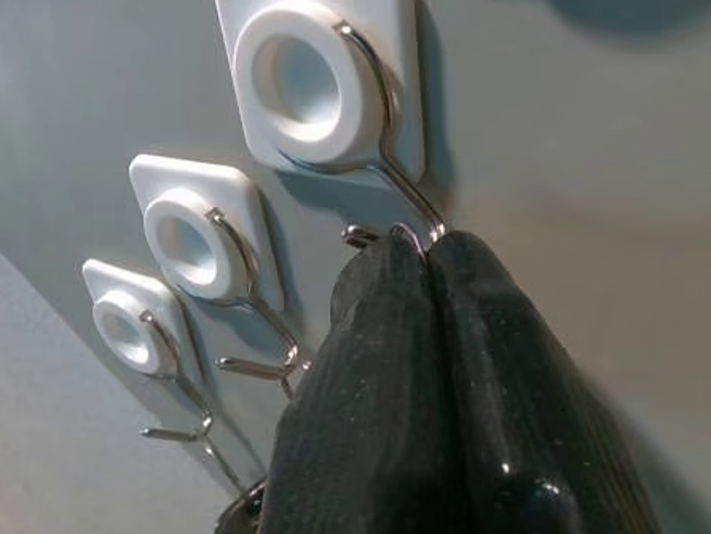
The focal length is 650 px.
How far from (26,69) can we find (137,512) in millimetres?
212

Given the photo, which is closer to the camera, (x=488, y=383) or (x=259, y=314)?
(x=488, y=383)

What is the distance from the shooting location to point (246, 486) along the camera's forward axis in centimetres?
21.5

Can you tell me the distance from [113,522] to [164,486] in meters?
0.09

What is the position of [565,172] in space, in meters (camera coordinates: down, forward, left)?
(-0.013, 0.091, -0.030)

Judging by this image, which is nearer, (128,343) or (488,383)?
(488,383)

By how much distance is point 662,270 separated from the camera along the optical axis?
0.294 feet

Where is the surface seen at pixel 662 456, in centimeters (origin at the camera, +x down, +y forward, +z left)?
(3.2, 11.0, -5.2)

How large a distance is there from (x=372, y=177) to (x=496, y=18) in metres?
0.04

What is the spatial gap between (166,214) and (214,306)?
32mm

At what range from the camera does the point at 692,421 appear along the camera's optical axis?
0.10 meters

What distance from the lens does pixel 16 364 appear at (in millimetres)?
305

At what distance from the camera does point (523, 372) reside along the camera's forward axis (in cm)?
6.6

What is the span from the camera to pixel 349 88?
99mm

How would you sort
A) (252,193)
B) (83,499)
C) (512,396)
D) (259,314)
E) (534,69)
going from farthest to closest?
(83,499), (259,314), (252,193), (534,69), (512,396)

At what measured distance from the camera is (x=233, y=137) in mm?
132

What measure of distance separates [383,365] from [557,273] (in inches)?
1.75

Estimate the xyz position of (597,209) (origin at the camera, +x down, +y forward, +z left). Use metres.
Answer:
(-0.008, 0.090, -0.034)

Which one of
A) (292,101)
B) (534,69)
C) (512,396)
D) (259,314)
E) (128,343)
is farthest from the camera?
(128,343)

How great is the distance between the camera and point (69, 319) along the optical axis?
0.24 metres

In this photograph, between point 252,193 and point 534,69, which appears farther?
point 252,193

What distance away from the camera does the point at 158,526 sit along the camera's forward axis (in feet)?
0.97
